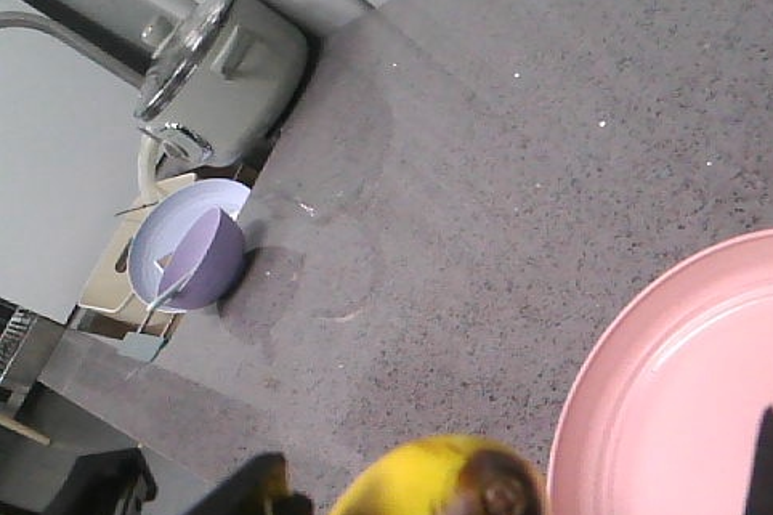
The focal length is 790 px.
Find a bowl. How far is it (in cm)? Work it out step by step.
Pixel: (161, 235)
Edge pixels: (130, 278), (227, 180)
Size in the image = √((227 − 130)² + (278 − 180)²) = 138 px
Real size ≈ 22.0 cm
Depth = focal length × real size ÷ size in the image = 790 × 22.0 ÷ 138 = 125.9 cm
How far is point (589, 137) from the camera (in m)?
0.55
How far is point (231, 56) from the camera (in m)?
1.10
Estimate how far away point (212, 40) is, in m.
1.10
